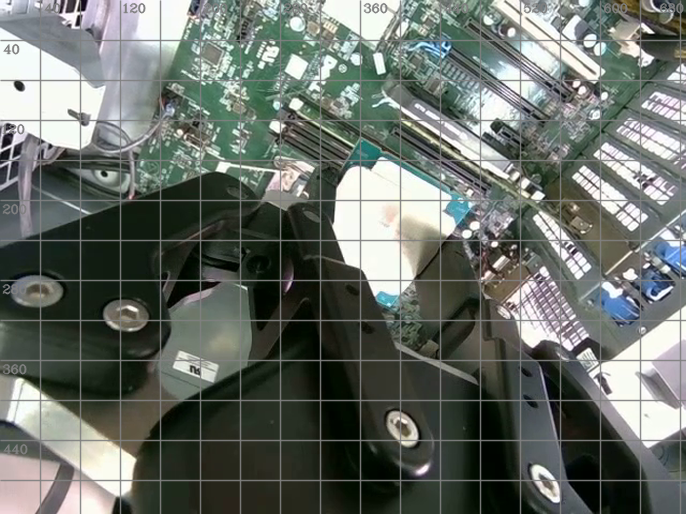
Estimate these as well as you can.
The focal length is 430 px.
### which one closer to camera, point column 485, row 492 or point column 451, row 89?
The nearer one is point column 485, row 492.

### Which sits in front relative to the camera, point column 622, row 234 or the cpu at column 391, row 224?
The cpu at column 391, row 224 is the nearer one.

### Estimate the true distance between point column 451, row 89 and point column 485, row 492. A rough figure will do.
Straight line: 11 inches.

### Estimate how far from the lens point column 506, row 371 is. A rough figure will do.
It's 4 inches away.

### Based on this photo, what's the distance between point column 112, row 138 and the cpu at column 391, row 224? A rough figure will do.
They're about 11 inches apart.

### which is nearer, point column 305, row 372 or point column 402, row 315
I'd say point column 305, row 372.

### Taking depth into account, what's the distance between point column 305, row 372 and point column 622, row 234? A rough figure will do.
Somewhere around 9 inches.

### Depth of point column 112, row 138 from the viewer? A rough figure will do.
It's about 13 inches away.

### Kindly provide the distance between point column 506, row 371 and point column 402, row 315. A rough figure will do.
Roughly 12 inches in a straight line.

